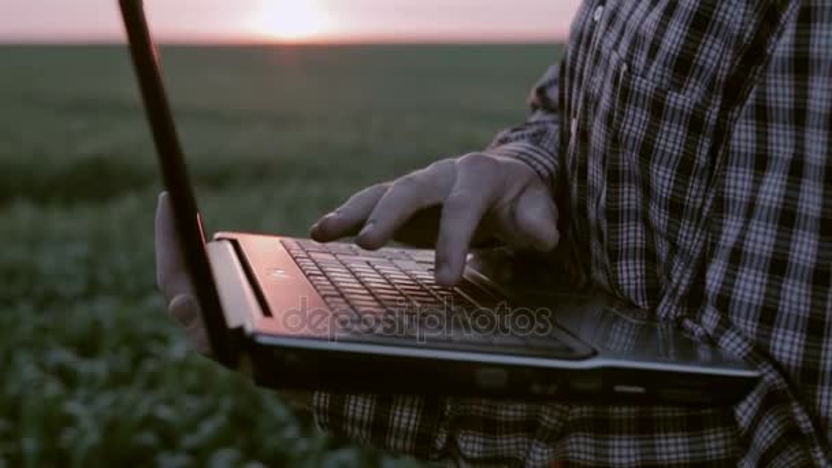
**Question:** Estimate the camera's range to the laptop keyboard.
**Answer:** It's roughly 75.9cm from the lens.

